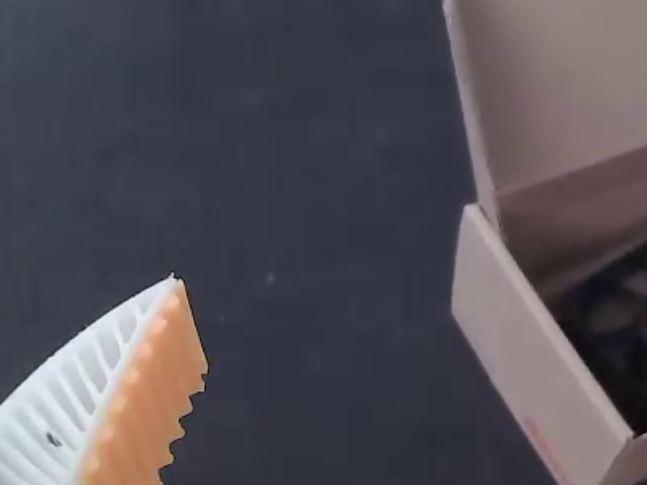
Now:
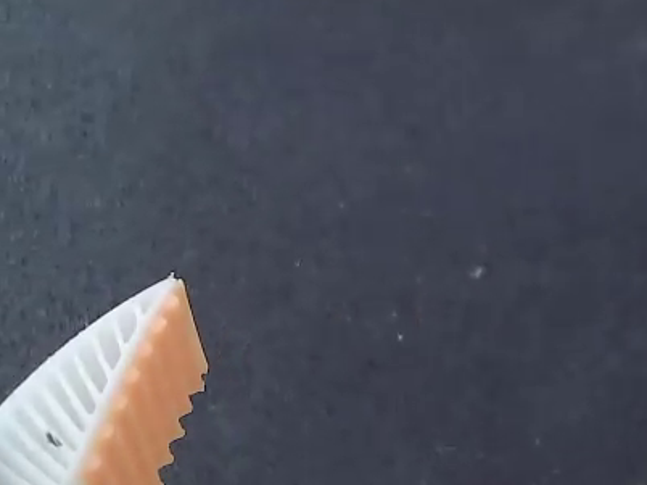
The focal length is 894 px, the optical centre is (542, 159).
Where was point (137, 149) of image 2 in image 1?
[48, 213]
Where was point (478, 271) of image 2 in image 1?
[271, 278]
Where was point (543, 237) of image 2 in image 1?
[312, 257]
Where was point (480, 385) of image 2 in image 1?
[274, 347]
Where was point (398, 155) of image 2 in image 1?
[218, 212]
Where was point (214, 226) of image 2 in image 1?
[100, 258]
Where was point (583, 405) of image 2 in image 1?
[342, 357]
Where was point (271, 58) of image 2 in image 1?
[134, 156]
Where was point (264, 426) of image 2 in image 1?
hidden
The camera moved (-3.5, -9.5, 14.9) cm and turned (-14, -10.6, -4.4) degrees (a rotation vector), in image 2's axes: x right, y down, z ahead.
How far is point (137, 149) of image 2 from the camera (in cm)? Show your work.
In image 1: (48, 213)
Lens distortion: too large to triangulate
Depth ≈ 32.3 cm
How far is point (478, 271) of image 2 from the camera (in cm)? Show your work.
In image 1: (271, 278)
Lens distortion: too large to triangulate
Depth ≈ 30.9 cm
